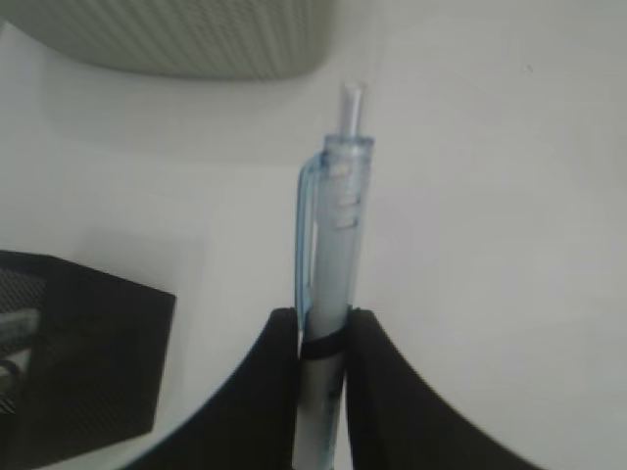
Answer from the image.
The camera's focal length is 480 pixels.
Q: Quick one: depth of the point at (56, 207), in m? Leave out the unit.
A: 0.304
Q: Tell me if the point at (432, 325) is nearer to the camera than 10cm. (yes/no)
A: no
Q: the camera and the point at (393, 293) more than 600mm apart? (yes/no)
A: no
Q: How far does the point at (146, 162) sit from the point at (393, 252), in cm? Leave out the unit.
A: 16.5
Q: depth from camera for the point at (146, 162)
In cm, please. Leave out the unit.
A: 30.7
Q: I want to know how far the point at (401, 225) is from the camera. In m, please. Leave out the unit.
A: 0.276
